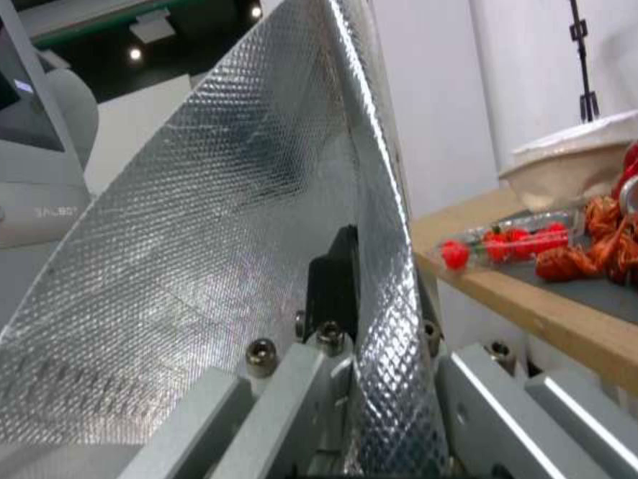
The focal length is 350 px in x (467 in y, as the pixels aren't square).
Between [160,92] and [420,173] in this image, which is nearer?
[420,173]

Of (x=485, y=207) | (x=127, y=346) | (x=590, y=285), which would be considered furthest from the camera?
(x=485, y=207)

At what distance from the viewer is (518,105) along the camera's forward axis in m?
1.223

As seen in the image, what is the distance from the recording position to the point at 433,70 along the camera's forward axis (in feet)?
4.327

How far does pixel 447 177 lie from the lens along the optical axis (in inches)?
53.67

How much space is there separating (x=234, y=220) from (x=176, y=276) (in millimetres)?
34

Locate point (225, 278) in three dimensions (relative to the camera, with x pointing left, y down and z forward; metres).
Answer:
(0.048, 0.015, 0.180)

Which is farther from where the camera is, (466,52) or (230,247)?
(466,52)

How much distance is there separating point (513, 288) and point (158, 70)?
17.557 ft

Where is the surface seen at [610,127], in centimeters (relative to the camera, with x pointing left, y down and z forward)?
(-49.7, -14.3, 57.6)

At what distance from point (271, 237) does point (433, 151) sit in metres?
1.282

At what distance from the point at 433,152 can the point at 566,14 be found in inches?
20.35

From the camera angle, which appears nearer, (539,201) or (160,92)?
(539,201)

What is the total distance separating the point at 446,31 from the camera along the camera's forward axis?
4.318 feet

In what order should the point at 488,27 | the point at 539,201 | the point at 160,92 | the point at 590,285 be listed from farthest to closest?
the point at 160,92 > the point at 488,27 > the point at 539,201 > the point at 590,285

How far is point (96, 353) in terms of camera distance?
0.159 meters

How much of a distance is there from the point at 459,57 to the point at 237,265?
1395 mm

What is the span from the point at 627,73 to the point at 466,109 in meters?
0.552

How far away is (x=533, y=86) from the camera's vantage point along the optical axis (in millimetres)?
1131

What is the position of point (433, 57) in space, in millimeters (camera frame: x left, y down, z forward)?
(-439, -520, 1316)

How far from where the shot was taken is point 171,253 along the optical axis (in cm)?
17.0

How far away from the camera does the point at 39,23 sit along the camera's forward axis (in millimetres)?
3393

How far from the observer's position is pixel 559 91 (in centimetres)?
103.7
